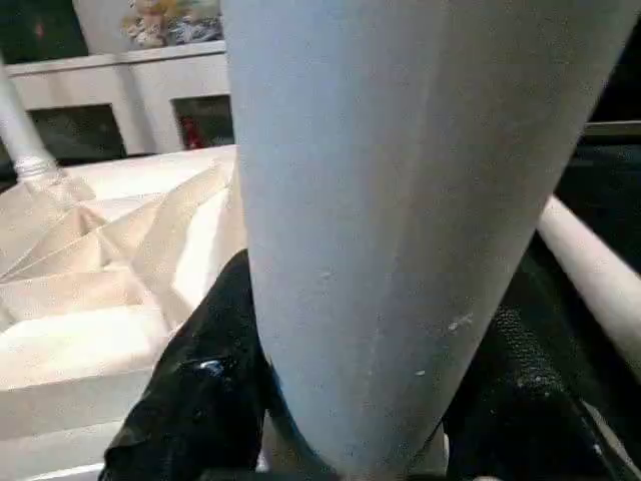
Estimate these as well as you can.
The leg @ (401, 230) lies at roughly 4.8 centimeters from the camera.
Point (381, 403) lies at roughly 6.5 centimeters from the camera.
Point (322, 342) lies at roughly 6.1 centimeters from the camera.
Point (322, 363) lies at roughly 6.3 centimeters from the camera.
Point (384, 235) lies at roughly 4.8 centimeters from the camera.
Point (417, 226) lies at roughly 4.7 centimeters from the camera.
